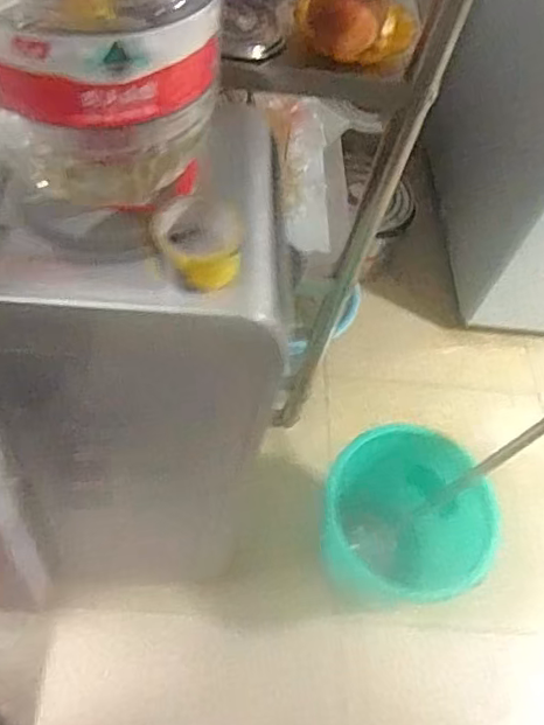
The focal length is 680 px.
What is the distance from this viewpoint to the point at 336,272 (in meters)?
1.234

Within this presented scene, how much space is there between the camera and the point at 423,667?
1565 millimetres

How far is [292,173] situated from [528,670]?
48.76 inches

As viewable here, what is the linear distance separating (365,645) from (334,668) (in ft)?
0.267

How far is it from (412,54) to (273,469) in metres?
1.137

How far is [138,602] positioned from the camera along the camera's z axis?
4.979ft

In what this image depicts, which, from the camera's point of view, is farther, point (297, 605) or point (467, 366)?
point (467, 366)

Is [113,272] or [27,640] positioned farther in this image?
[27,640]

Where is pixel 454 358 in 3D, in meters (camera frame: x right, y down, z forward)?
(0.505, -0.022, 1.932)

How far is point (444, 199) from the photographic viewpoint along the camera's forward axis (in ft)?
6.865

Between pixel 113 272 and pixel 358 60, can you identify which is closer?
pixel 113 272

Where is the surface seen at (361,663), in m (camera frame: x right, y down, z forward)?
(0.180, 0.606, 1.524)

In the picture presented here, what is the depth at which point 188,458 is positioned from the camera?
3.286ft

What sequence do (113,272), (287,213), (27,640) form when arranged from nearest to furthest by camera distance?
(113,272), (287,213), (27,640)

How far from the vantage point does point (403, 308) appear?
6.659ft

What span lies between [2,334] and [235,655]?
101.6cm

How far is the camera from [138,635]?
4.911 ft

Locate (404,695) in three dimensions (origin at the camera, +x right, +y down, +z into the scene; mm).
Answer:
(265, 659, 1513)

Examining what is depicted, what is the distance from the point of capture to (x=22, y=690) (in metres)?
1.408

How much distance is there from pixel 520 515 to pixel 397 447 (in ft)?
2.100

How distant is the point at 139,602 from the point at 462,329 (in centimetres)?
112.6

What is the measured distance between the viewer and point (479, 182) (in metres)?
1.970

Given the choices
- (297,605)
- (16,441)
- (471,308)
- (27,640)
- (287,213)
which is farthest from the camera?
(471,308)
